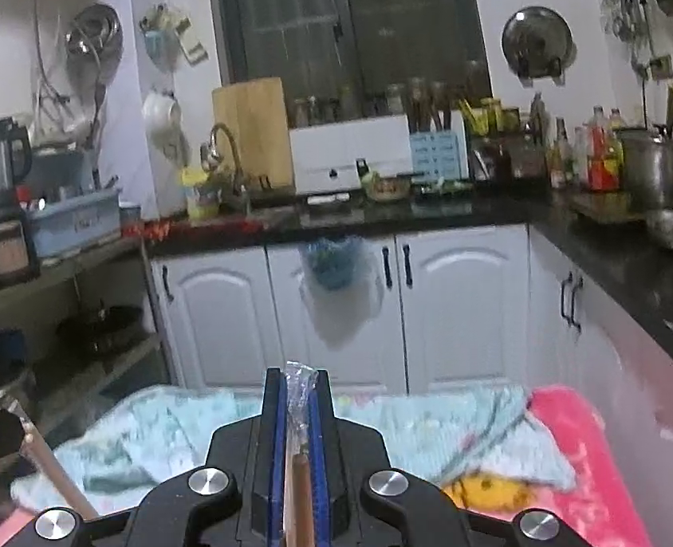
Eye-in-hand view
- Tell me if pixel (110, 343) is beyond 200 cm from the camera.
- no
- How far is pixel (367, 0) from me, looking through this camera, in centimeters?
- 191.3 cm
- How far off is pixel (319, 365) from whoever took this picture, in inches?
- 64.7 in
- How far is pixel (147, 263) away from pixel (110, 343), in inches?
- 12.3 in
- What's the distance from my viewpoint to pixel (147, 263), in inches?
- 63.1 in
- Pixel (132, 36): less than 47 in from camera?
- no
